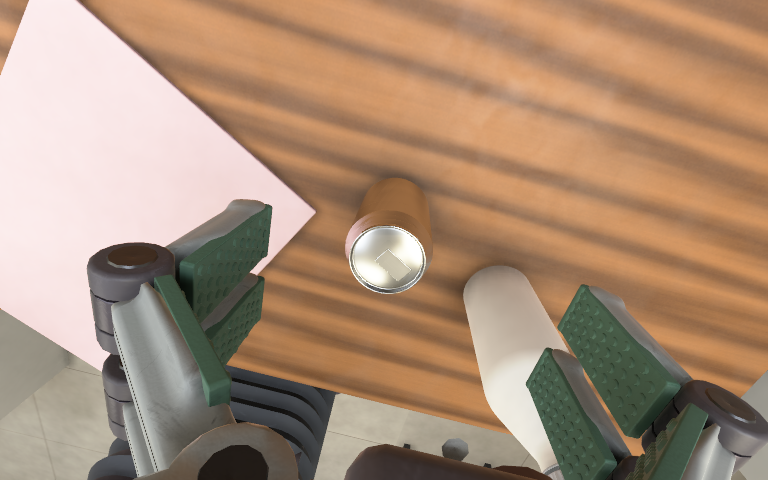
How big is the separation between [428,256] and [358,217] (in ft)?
0.194

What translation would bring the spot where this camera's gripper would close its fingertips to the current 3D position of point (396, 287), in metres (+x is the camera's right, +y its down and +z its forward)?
(-0.001, 0.012, 0.124)

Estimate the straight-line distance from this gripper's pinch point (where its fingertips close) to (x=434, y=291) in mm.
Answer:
265

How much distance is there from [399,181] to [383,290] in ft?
0.360

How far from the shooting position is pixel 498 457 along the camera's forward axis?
64.77 inches

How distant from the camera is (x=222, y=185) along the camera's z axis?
35.4 cm

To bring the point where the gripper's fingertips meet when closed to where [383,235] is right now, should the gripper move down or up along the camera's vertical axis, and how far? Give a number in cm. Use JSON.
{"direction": "up", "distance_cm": 2.7}

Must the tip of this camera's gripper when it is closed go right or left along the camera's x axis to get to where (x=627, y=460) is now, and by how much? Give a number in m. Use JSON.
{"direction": "right", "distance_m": 0.057}

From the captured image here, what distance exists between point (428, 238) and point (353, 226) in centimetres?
5.5

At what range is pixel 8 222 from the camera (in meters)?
0.393

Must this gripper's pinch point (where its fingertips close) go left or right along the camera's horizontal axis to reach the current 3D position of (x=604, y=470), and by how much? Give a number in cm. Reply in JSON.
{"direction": "right", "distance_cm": 5.1}

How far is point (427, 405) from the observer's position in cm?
46.5

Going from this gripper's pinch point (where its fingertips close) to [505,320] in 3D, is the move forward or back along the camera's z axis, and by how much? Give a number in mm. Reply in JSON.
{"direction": "forward", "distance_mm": 154}

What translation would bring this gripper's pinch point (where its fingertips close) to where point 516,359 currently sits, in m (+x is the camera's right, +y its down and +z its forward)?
(0.085, 0.062, 0.116)

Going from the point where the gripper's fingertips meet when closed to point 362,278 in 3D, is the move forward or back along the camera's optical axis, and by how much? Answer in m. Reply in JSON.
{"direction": "forward", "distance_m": 0.123}

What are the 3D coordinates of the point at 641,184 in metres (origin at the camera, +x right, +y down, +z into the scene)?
(0.241, -0.052, 0.326)

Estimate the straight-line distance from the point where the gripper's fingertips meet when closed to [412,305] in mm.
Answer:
274

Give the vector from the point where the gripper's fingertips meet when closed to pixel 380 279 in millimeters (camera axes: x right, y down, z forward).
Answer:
(-12, 5, 122)

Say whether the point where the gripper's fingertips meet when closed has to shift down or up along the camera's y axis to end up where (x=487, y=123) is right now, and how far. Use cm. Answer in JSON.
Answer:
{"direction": "up", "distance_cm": 12.9}

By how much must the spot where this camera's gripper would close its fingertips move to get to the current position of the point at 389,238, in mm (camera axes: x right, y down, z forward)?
(-6, -25, 107)
